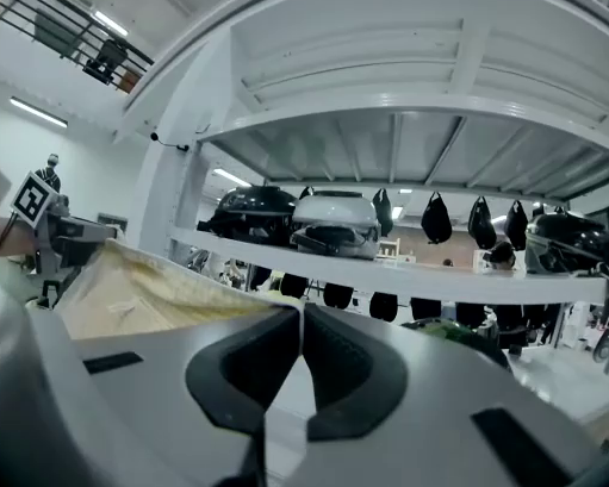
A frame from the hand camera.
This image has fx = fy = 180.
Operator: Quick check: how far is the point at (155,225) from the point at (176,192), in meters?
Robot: roughly 0.166 meters
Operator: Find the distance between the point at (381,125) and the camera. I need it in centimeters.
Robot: roughly 44.5 centimeters
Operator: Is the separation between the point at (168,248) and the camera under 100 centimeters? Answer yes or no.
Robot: yes
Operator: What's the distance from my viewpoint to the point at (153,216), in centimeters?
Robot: roughly 60.1 centimeters
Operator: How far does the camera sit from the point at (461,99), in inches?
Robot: roughly 10.2 inches
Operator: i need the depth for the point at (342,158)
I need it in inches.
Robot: roughly 28.7 inches
